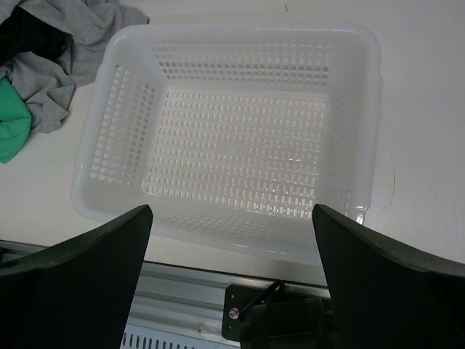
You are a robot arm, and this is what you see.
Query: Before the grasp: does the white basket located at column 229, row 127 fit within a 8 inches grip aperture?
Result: nope
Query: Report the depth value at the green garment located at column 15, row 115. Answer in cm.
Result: Roughly 49.5 centimetres.
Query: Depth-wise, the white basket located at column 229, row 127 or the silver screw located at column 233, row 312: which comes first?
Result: I'd say the silver screw.
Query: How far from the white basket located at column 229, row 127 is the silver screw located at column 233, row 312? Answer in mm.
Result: Best guess: 264 millimetres.
